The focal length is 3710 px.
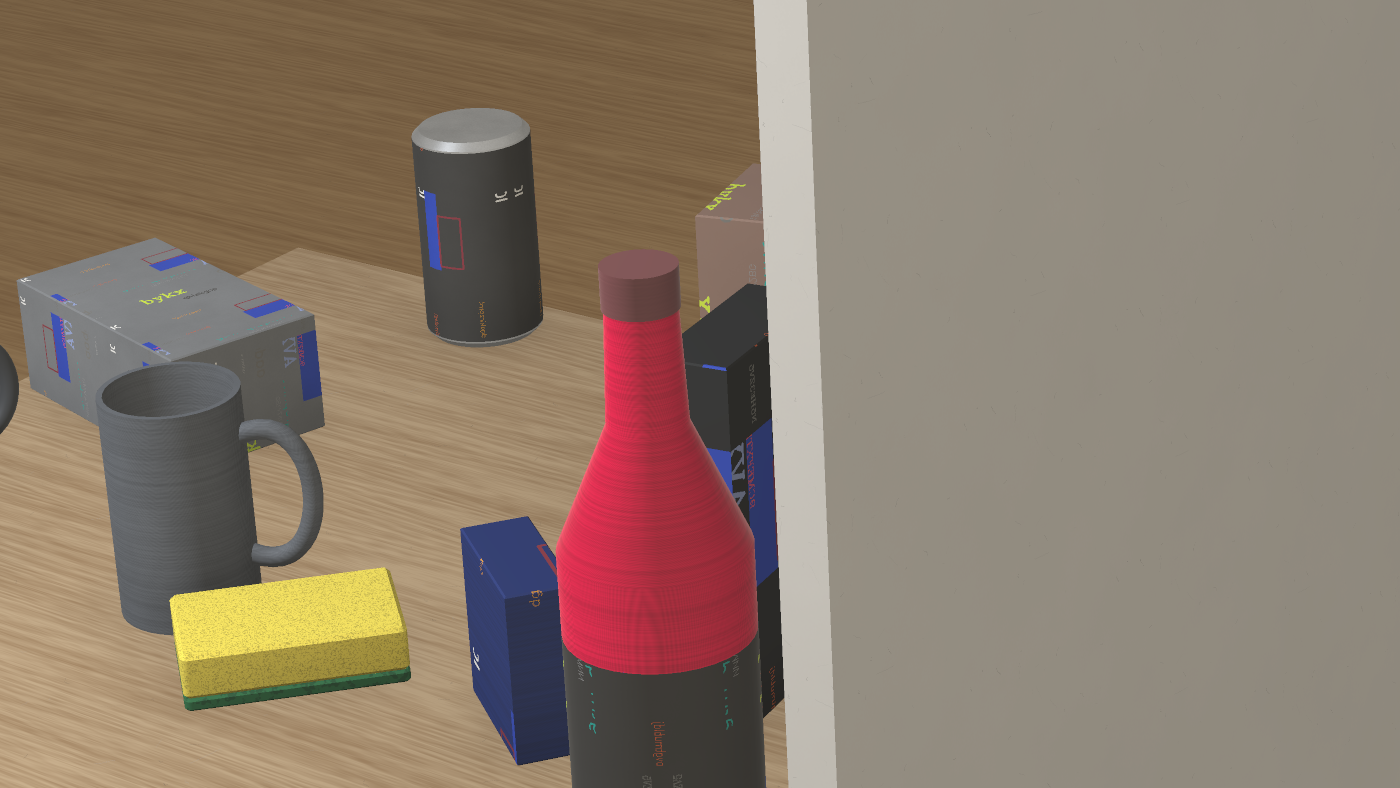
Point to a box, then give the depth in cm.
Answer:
(516,636), 161.9 cm

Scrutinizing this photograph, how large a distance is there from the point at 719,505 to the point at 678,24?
3.38m

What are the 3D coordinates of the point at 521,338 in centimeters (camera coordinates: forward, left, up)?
(209.3, 10.1, 3.1)

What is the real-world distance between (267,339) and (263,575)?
17.1cm

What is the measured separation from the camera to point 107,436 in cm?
175.0

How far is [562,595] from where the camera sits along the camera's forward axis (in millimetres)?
1412

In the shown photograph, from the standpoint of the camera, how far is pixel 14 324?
12.830 feet

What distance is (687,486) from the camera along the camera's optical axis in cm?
138.6

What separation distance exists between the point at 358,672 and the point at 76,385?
376mm

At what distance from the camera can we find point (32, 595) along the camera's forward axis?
1.82 meters

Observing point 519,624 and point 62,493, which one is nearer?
point 519,624

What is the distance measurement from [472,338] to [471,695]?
41.1cm

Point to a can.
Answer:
(478, 226)

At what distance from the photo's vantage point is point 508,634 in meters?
1.62

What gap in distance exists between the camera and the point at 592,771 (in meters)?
1.43

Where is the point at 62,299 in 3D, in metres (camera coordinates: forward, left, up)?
(2.006, 0.344, 0.051)

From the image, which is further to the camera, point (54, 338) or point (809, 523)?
point (54, 338)

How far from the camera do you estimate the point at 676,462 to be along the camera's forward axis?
1.38 metres

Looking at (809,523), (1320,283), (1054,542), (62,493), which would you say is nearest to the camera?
(809,523)
